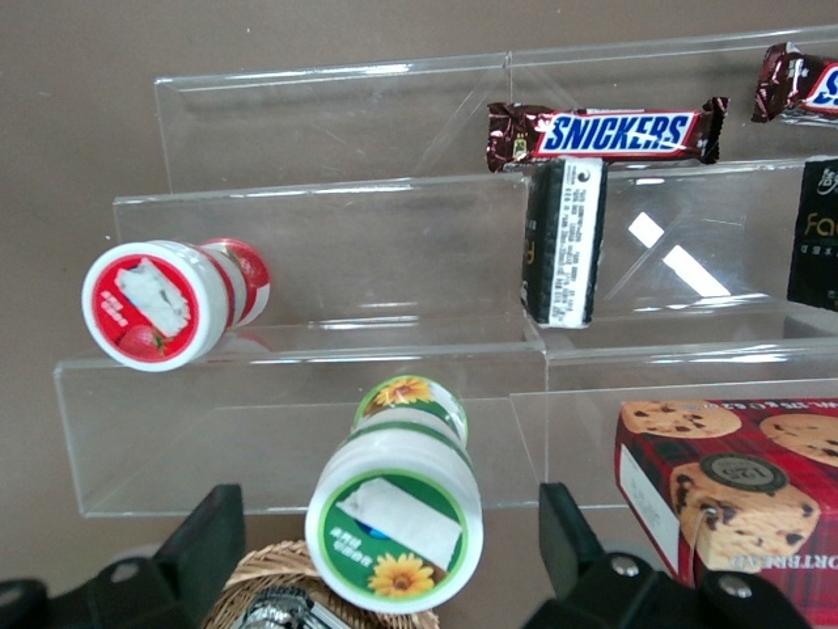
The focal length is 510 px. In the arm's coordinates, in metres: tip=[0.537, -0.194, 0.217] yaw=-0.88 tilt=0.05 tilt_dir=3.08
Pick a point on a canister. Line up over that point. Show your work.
Canister: pixel (396, 513)
Going straight down, the gripper lands at: (393, 488)
Offset right in the picture ≈ 0.002 m
Offset up in the picture ≈ -0.004 m
Picture right, in the arm's axes = (cos(yaw), sin(yaw)) = (cos(-0.88), sin(-0.88)) = (0.637, -0.771)
Picture up, in the arm's axes = (-sin(yaw), cos(yaw)) = (0.771, 0.637)
Move = offset right × picture right + offset up × picture up = 0.002 × (0.637, -0.771) + (-0.004) × (0.771, 0.637) = (-0.002, -0.004) m
Goal = tip + move = (0.537, -0.194) + (-0.002, -0.004) = (0.535, -0.198) m
Length of the move = √((-0.002)² + (-0.004)²) = 0.004 m
Lined up before the move (within 0.02 m)? 0.004 < 0.02, so yes
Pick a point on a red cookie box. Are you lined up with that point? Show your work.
Red cookie box: pixel (733, 492)
Going straight down, the gripper lands at: (393, 488)
Offset right in the picture ≈ 0.106 m
Offset up in the picture ≈ -0.004 m
Picture right, in the arm's axes = (cos(yaw), sin(yaw)) = (cos(-0.88), sin(-0.88)) = (0.637, -0.771)
Picture up, in the arm's axes = (-sin(yaw), cos(yaw)) = (0.771, 0.637)
Move = offset right × picture right + offset up × picture up = 0.106 × (0.637, -0.771) + (-0.004) × (0.771, 0.637) = (0.064, -0.084) m
Goal = tip + move = (0.537, -0.194) + (0.064, -0.084) = (0.601, -0.278) m
Length of the move = √(0.064² + (-0.084)²) = 0.106 m
Lined up (within 0.02 m)? 0.106 ≥ 0.02, so no
